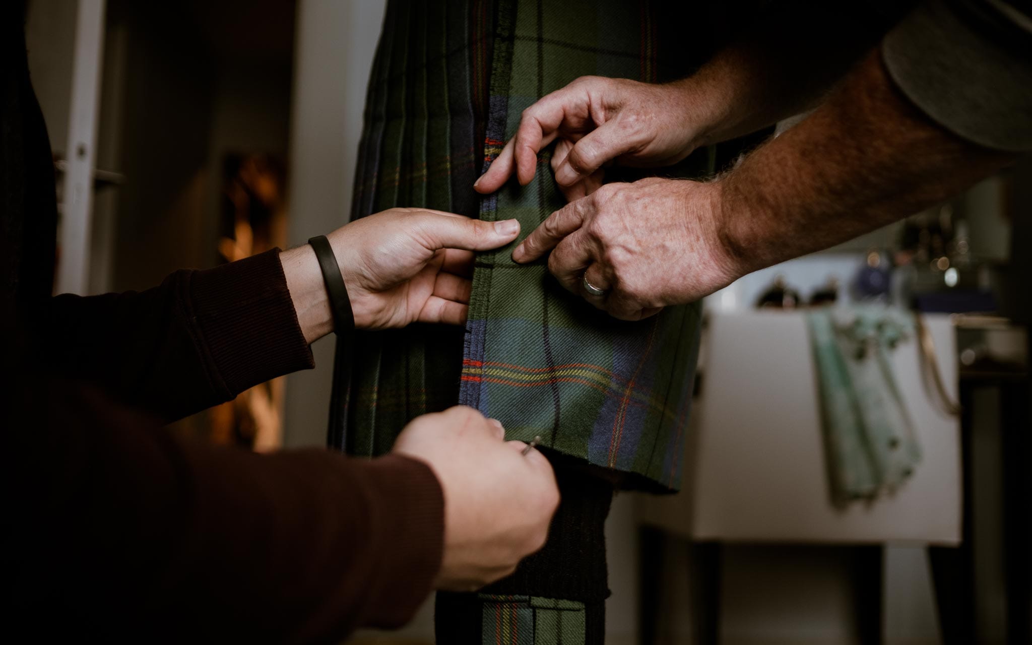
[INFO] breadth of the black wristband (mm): 13
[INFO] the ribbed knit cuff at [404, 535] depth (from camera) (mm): 444
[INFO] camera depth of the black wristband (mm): 695
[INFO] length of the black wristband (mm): 74
